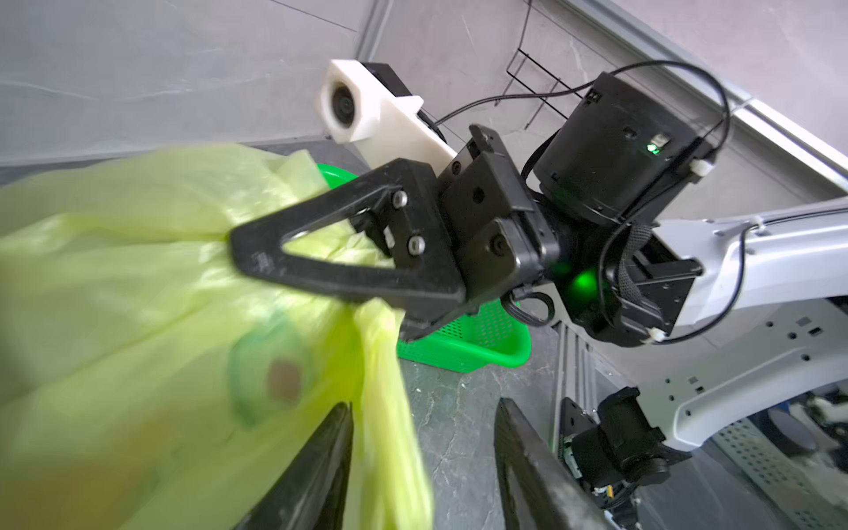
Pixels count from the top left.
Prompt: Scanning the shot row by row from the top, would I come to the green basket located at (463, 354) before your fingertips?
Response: yep

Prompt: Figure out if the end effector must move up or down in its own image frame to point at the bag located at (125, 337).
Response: up

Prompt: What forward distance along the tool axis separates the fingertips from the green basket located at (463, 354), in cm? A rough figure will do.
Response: 22 cm

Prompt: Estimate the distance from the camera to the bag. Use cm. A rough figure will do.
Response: 8 cm

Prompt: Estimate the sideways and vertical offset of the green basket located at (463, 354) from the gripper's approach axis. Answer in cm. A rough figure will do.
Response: 5 cm to the right, then 19 cm down

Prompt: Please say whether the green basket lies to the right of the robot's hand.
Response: yep

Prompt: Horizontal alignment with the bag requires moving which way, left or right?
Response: left

